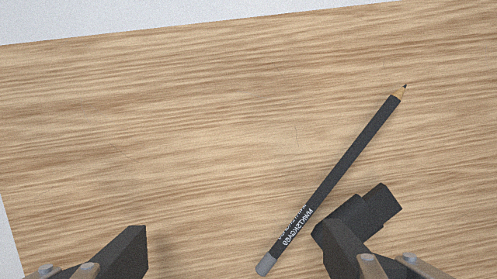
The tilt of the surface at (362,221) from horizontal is 0 degrees.
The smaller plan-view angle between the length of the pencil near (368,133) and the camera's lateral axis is 53 degrees.
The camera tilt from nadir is 13 degrees.
